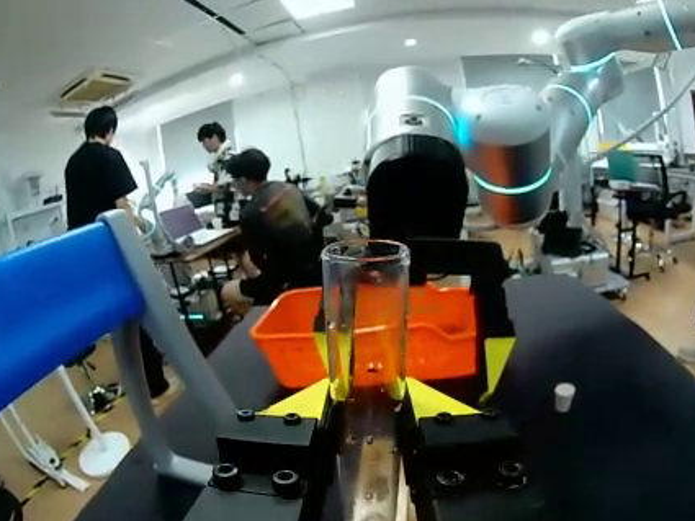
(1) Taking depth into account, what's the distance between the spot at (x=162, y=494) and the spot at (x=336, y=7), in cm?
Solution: About 349.2 centimeters
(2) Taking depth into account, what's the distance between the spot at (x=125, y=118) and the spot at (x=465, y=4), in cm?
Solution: About 480.1 centimeters
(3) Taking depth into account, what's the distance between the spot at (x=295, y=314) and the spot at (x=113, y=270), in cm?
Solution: About 36.0 centimeters
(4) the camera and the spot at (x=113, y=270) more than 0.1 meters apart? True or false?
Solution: True
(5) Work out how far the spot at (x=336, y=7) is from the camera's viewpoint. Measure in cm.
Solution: About 260.1 centimeters
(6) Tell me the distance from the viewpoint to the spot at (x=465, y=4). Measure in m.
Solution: About 2.782 meters
